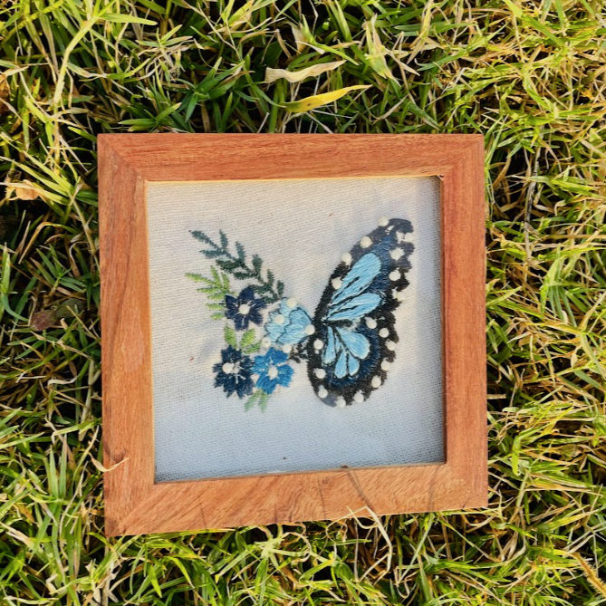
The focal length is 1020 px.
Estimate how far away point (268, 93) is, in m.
0.437
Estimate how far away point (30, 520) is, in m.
0.420
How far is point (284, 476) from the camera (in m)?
0.407
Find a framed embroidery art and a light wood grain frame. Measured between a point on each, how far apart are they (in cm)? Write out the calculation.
Framed embroidery art: pixel (292, 327), depth ≈ 41.3 cm
Light wood grain frame: pixel (134, 330), depth ≈ 39.8 cm
Gap across the image ≈ 6.1 cm
Depth gap = 41.3 − 39.8 = 1.5 cm
Distance = √(gap across the image² + depth gap²) = √(6.1² + 1.5²) = 6.3 cm
